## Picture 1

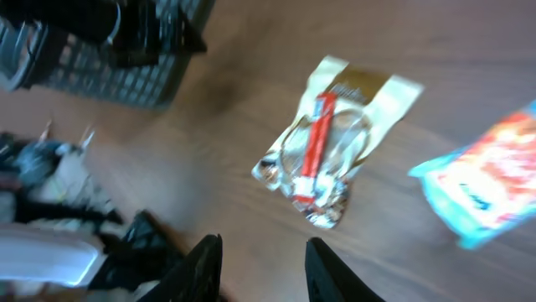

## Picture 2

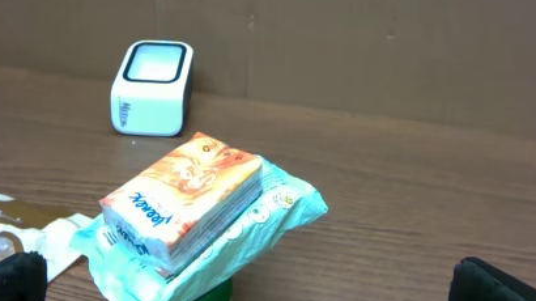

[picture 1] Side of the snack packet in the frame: right.
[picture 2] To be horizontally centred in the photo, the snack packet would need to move right.
